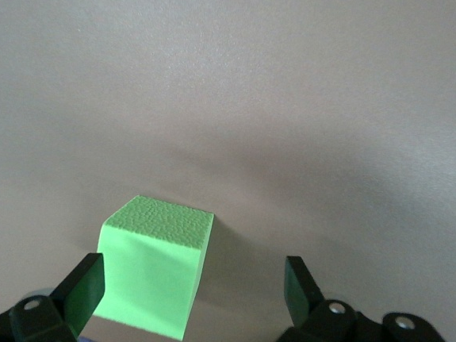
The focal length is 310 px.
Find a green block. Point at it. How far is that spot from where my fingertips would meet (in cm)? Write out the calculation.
Where the fingertips would meet: pixel (194, 271), depth ≈ 16.4 cm
Green block: pixel (152, 267), depth ≈ 16.7 cm
Forward = object depth - fingertip depth = 16.7 - 16.4 = 0.3 cm
Right of the fingertips ≈ -2.3 cm
Down from the fingertips ≈ -0.1 cm
Straight-line distance = √(forward² + right² + down²) = √(0.3² + (-2.3)² + (-0.1)²) = 2.3 cm
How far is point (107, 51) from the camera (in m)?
0.21
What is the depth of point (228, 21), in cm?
20.1
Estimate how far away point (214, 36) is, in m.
0.20
